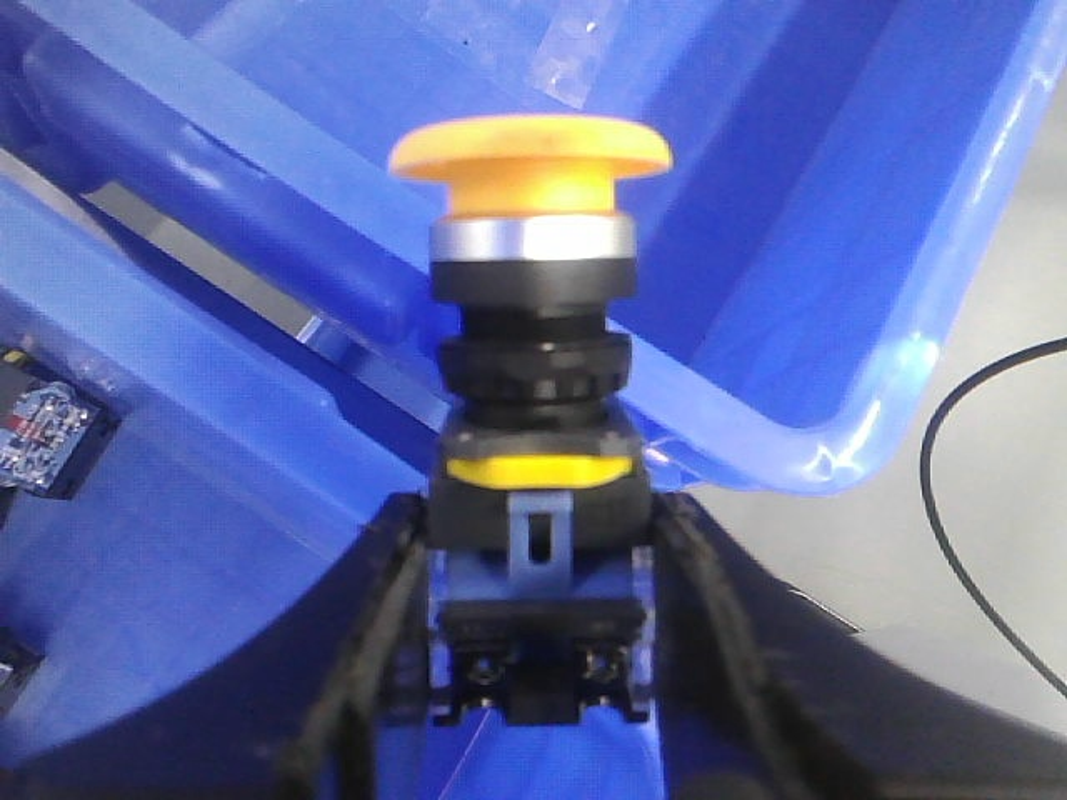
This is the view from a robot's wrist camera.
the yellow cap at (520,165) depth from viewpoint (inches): 4
